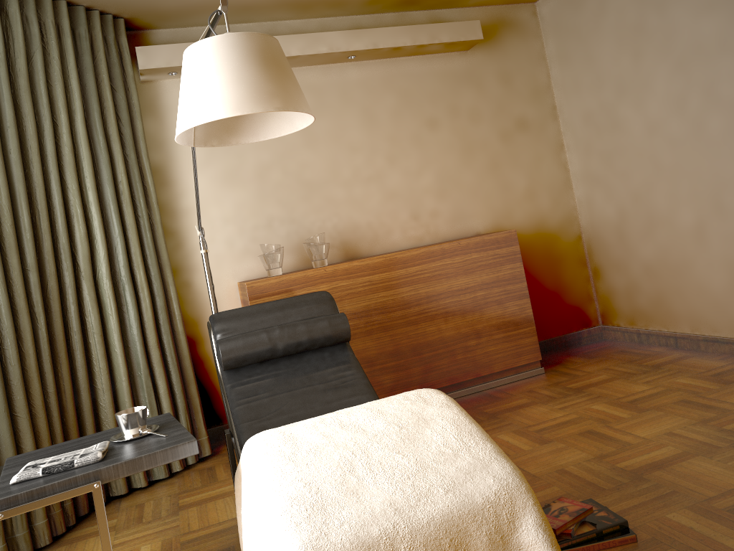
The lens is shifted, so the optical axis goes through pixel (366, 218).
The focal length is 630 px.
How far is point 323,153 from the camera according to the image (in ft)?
13.2

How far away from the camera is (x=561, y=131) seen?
15.0 feet

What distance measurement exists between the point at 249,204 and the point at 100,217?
943 millimetres

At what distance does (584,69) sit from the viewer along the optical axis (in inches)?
167

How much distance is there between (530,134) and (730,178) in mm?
1453

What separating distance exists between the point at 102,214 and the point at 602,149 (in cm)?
311

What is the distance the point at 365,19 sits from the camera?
421 cm

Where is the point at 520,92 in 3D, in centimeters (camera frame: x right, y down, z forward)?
(109, -90, 451)

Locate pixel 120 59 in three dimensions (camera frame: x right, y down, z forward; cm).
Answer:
(-137, -88, 351)

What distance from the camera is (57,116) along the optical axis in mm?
3072

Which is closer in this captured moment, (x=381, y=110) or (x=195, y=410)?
(x=195, y=410)

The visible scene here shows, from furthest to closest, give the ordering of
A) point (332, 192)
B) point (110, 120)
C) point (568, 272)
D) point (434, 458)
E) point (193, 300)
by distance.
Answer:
point (568, 272) → point (332, 192) → point (193, 300) → point (110, 120) → point (434, 458)

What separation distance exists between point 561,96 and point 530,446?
106 inches

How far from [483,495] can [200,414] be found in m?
2.32

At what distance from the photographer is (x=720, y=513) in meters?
1.88

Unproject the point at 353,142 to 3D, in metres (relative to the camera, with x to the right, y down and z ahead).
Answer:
(-0.09, -0.49, 4.10)

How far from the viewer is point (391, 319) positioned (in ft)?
11.8

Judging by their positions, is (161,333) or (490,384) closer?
(161,333)

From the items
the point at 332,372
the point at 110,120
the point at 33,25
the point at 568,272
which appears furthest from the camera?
the point at 568,272

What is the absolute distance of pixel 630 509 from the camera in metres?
2.00

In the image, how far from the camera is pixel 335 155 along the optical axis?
13.3 ft

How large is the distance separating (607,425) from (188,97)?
7.27ft
